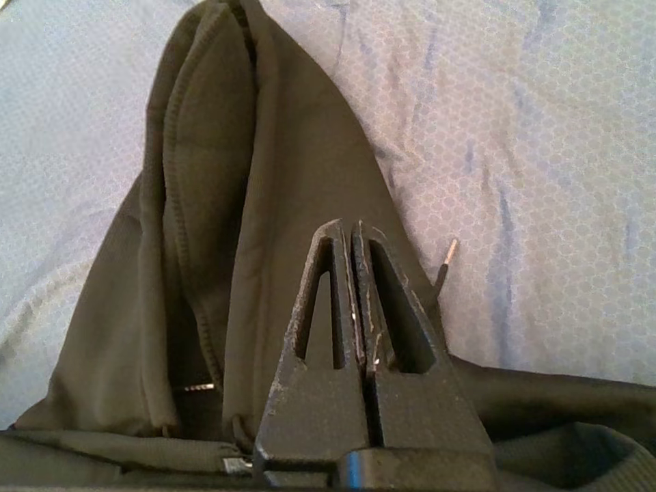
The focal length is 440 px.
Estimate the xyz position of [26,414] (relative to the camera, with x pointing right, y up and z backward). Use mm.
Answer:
(-188, -105, -264)

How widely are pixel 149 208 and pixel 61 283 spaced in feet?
0.37

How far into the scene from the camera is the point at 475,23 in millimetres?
312

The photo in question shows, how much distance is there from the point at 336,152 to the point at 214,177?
0.08 metres

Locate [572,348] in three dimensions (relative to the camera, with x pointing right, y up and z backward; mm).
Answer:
(126, -53, -231)

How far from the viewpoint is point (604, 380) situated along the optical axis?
207 mm

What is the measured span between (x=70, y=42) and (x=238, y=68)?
26.7 cm

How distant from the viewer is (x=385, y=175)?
0.944 feet

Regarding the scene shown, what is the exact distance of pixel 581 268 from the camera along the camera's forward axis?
24.4 centimetres

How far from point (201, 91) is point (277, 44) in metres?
0.08

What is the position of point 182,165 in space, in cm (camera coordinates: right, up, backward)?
(-8.1, 4.4, -23.9)

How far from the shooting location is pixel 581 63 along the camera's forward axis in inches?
11.18

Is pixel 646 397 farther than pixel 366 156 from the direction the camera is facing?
No

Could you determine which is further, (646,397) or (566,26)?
(566,26)

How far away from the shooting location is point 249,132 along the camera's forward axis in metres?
0.26

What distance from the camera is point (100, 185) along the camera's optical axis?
0.34m

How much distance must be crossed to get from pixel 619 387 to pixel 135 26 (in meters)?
0.45

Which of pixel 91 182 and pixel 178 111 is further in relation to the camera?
pixel 91 182

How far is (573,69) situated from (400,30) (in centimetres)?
11.9

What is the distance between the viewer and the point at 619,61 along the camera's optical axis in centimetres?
27.8

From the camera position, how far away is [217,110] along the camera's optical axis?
244 millimetres
